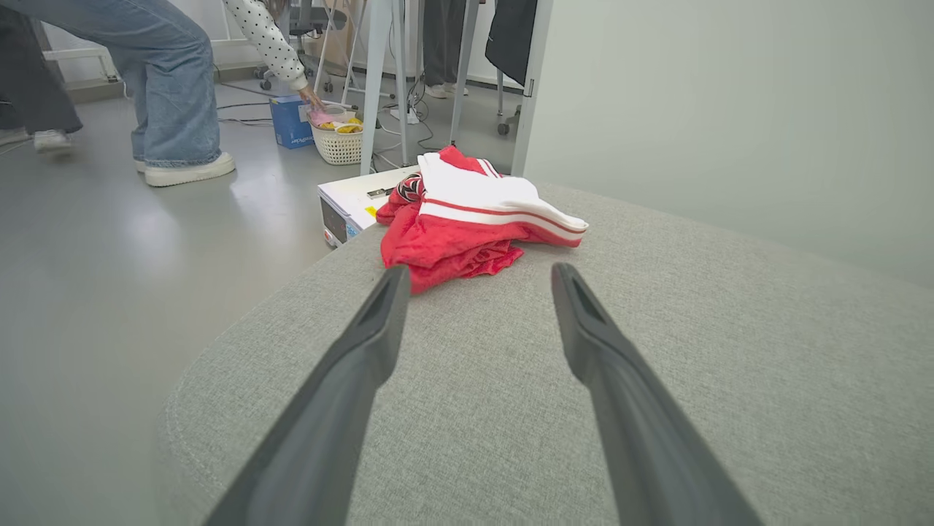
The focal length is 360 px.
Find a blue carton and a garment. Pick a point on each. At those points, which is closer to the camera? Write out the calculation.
Blue carton: at (287, 107), depth ≈ 133.2 cm
Garment: at (157, 42), depth ≈ 94.8 cm
Compare the depths: 94.8 < 133.2
Closer to the camera: garment
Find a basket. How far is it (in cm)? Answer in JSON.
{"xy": [338, 145], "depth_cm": 125.3}
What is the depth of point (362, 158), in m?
1.08
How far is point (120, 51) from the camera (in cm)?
96.4
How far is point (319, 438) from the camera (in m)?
0.06
